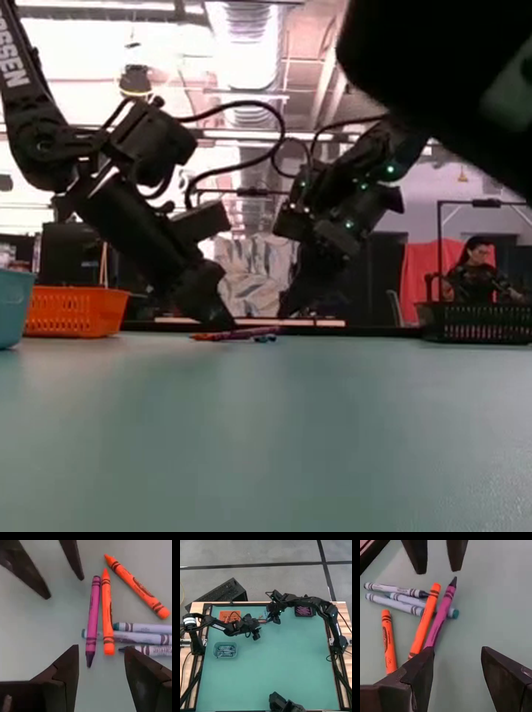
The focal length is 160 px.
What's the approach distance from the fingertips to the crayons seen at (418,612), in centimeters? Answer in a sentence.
To be level with the crayons seen at (418,612), the gripper must still advance 5.1 cm.
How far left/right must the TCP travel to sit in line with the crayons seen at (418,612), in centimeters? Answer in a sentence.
Measured left/right from the fingertips, the crayons seen at (418,612) sits 3.5 cm to the left.
